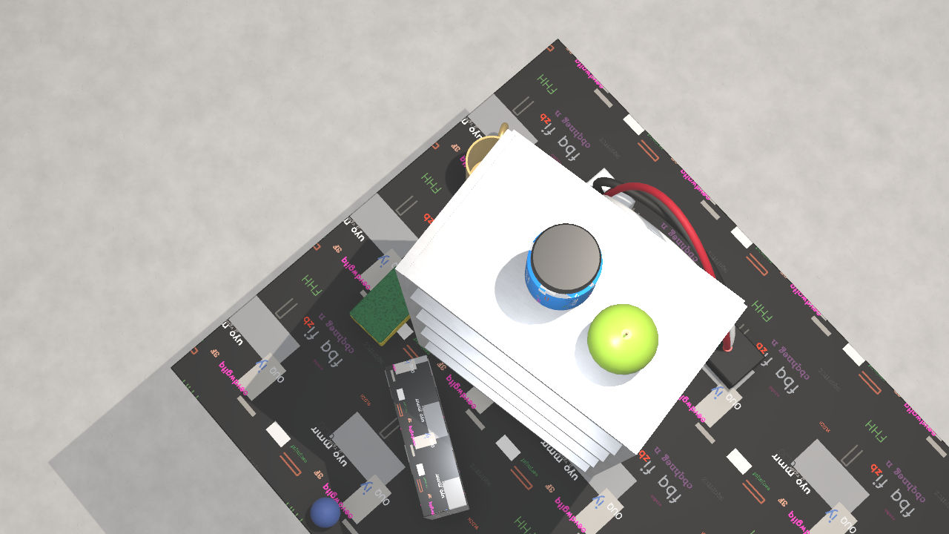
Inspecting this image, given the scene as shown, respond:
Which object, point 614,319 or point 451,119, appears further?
point 451,119

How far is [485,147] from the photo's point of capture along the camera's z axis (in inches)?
74.37

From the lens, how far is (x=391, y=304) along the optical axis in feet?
6.147

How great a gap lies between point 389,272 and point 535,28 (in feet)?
3.868

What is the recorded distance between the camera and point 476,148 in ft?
6.140

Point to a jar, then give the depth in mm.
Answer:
[563, 266], 1258 mm

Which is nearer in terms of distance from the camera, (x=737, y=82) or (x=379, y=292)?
(x=379, y=292)

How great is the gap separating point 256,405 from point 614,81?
1.326 meters

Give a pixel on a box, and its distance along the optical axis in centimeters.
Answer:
(426,437), 157.3 centimeters

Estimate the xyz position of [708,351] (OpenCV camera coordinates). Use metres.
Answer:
(0.244, 0.089, 1.337)

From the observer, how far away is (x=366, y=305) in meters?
1.874

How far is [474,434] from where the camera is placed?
1.871 meters

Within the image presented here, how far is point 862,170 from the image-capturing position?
2.825 meters

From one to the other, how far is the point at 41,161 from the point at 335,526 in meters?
1.387

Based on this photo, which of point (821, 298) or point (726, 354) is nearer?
point (726, 354)

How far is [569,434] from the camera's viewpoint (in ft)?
5.216

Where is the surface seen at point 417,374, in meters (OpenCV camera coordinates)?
(-0.070, 0.133, 1.589)

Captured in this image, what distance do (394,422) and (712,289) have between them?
672 millimetres

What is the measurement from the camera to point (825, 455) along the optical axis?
186.3 cm
